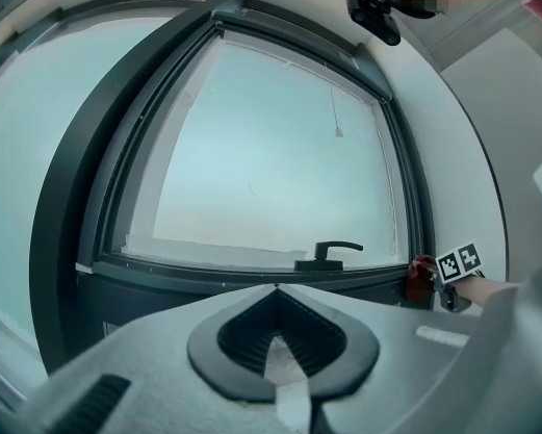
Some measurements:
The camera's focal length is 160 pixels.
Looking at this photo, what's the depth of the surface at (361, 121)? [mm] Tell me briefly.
Looks like 538 millimetres.

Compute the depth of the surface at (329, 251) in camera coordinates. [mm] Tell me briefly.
Close to 369 millimetres.

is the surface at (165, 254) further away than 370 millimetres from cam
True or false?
false

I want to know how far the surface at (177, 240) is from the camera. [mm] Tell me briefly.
262 millimetres, roughly.

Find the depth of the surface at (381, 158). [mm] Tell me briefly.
Estimated at 536 millimetres.

